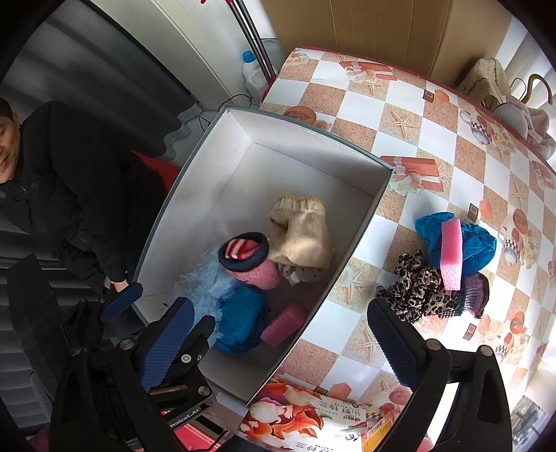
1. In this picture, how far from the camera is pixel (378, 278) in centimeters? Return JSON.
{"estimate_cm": 24.9}
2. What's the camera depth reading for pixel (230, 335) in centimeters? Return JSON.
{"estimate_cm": 23.6}
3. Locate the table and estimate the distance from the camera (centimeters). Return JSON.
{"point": [399, 132], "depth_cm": 25.5}
